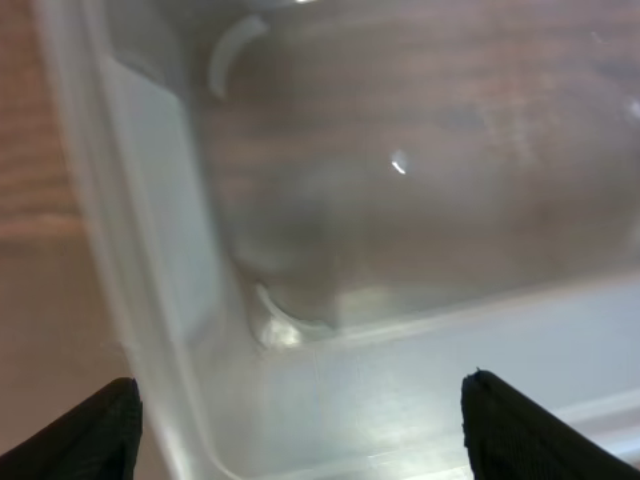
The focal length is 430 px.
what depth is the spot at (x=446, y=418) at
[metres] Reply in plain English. That's 0.227 m.
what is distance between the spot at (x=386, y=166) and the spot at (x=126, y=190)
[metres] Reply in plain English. Approximately 0.123 m.
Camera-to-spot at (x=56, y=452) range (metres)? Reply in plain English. The depth is 0.063 m.
